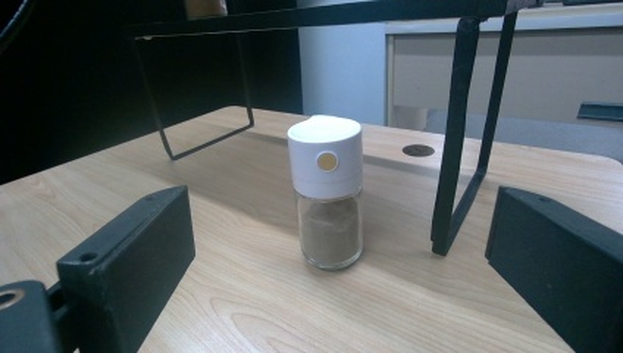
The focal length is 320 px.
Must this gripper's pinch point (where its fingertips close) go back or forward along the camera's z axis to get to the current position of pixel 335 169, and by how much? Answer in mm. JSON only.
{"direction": "forward", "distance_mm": 167}

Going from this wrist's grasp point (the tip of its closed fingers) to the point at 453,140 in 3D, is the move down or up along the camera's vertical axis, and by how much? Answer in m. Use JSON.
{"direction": "up", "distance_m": 0.038}

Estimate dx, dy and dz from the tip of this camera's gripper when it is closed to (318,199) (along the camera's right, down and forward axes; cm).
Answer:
(-0.2, 1.5, 18.3)

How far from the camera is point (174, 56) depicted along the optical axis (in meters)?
1.124

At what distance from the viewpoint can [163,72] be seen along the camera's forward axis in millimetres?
1105

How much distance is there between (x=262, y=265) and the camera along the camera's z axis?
13.98 inches

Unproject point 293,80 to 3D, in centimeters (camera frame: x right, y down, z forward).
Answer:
(-10.3, -54.7, 181.8)

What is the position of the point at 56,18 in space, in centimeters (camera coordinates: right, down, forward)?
(-67.6, -42.0, 84.4)

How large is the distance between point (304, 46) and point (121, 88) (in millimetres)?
1258

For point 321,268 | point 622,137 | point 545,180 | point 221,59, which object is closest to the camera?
point 321,268

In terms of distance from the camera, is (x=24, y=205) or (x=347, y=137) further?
(x=24, y=205)

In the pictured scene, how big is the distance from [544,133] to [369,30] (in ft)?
3.966

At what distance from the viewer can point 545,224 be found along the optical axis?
73mm

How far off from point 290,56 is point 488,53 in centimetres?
98.7

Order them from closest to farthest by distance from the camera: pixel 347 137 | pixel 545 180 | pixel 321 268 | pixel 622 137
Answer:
1. pixel 347 137
2. pixel 321 268
3. pixel 545 180
4. pixel 622 137

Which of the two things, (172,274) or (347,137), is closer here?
(172,274)

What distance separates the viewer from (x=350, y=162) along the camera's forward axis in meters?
0.281

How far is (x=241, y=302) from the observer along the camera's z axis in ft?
1.017

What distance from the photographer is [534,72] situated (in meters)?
1.409

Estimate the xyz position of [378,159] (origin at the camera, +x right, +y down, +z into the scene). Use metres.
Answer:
(0.123, -0.031, 0.586)

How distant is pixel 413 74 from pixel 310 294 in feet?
5.428

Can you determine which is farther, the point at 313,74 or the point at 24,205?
the point at 313,74

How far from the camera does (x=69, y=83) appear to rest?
895 millimetres

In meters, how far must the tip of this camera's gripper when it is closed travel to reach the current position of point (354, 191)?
0.188

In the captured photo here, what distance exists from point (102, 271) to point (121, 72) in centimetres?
113.9

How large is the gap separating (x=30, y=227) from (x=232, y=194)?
29.7 centimetres

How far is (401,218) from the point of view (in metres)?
0.411
